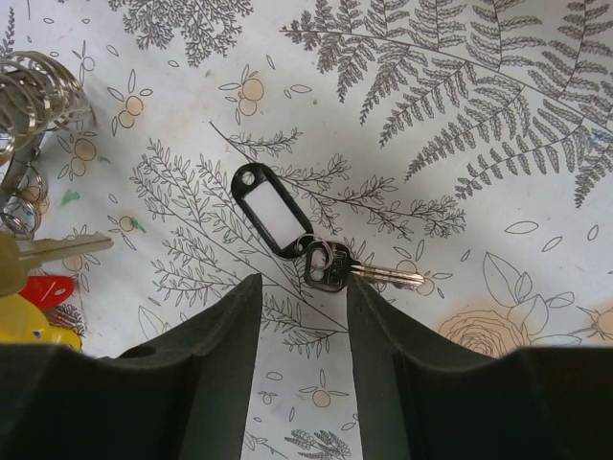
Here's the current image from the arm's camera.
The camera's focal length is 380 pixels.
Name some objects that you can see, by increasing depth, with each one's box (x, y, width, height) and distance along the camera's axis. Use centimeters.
1. brass key: [0, 233, 113, 63], 12.1 cm
2. yellow plastic object: [0, 294, 81, 57], 12.6 cm
3. metal spiral coil: [0, 51, 92, 188], 14.3 cm
4. brass key: [304, 241, 120, 51], 17.1 cm
5. red plastic object: [19, 276, 56, 34], 19.9 cm

